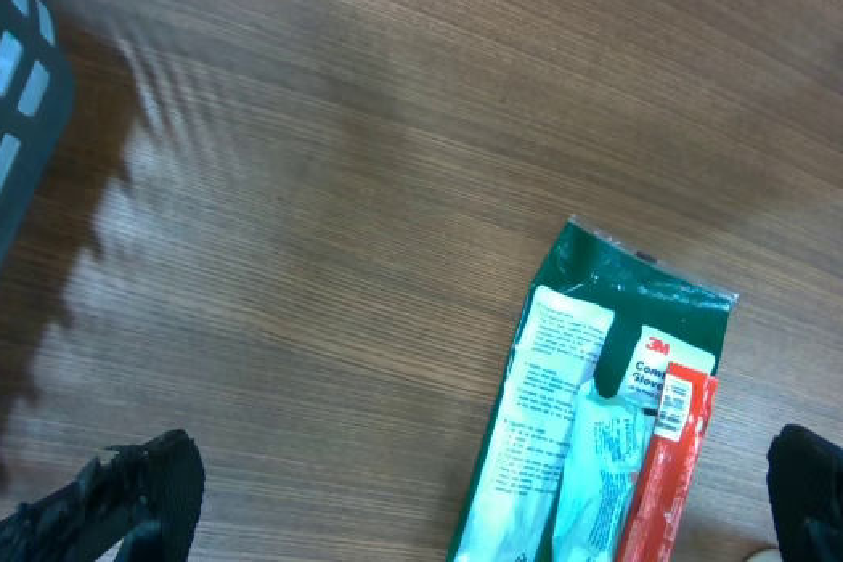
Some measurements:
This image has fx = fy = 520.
the green packet sideways distance from gripper: 7.3cm to the right
the small barcode label side relative to gripper (left/right): right
the small barcode label distance along gripper axis: 18.3cm
measured depth of the green packet: 31.5cm
